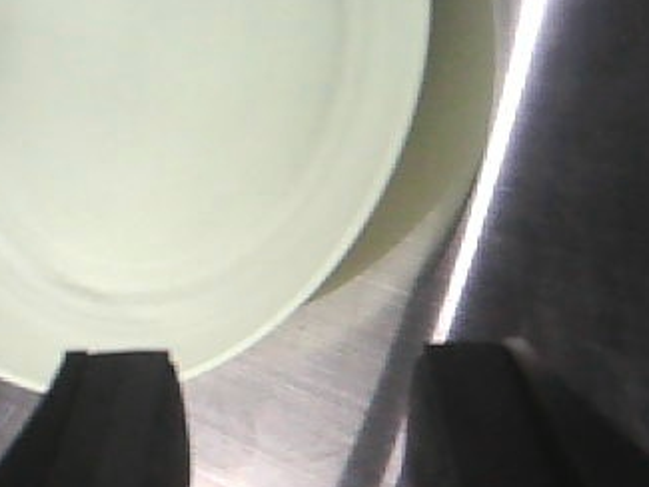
camera depth of the green plate at (138, 40): 11.6 in.
depth at the steel table at (638, 200): 9.8 in.
camera-to-point (154, 90) distance: 11.4 in.
nearest pick (point (530, 378), point (500, 170)): Point (530, 378).
